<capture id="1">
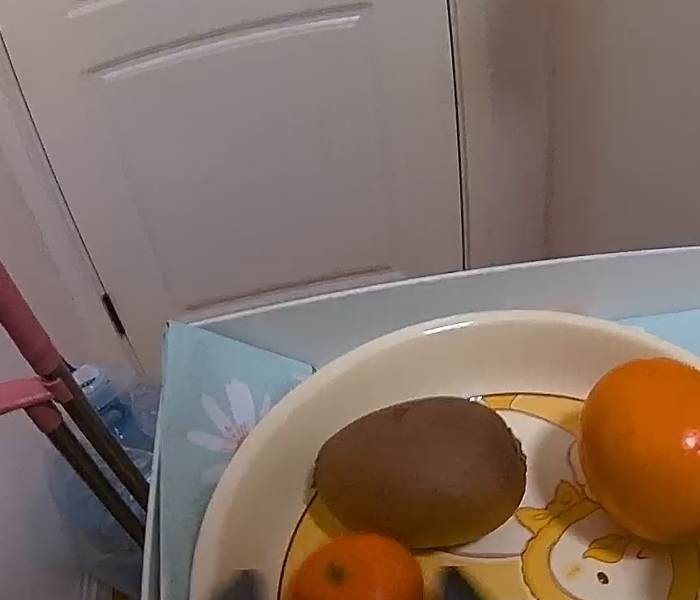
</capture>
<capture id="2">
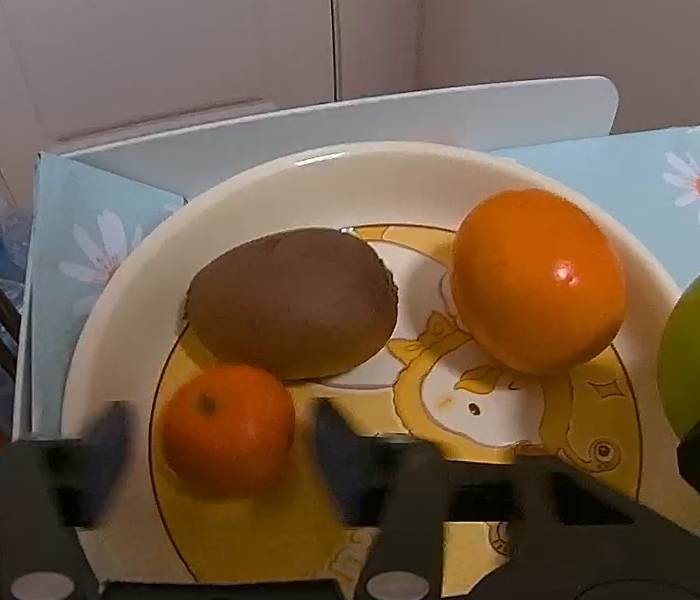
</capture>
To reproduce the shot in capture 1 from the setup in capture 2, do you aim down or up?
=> up
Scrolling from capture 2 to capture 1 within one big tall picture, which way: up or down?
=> up
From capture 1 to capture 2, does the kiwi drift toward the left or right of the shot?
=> left
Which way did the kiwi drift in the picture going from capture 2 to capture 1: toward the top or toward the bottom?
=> toward the bottom
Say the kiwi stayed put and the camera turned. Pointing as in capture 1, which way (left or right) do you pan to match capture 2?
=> right
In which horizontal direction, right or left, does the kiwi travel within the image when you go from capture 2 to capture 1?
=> right
